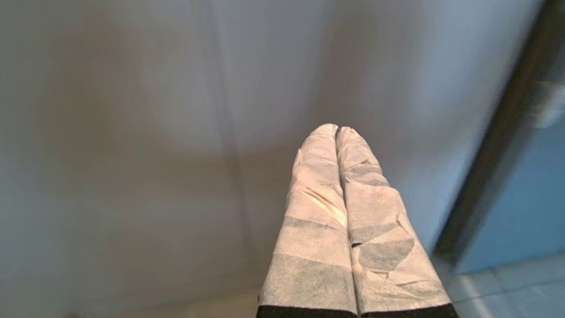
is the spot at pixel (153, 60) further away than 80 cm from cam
no
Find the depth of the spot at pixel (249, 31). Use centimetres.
53.8 cm
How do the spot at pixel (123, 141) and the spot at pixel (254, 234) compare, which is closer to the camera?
the spot at pixel (123, 141)
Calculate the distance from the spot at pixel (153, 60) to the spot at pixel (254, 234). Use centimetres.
50.2 cm
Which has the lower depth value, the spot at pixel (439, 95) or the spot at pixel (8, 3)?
the spot at pixel (8, 3)
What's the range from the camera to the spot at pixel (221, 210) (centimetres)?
81.9 cm
